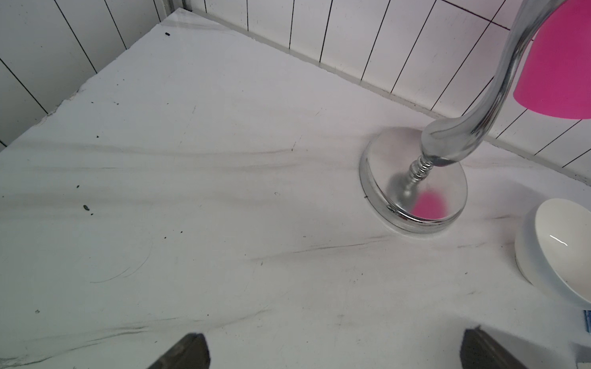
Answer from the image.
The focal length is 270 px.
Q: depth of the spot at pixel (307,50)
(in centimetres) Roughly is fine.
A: 45 centimetres
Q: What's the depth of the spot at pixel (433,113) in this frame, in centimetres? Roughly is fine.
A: 43 centimetres
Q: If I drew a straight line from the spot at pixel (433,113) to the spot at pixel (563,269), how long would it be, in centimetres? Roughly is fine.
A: 27 centimetres
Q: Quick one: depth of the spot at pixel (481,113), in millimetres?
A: 226 millimetres
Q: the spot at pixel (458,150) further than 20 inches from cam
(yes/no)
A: No
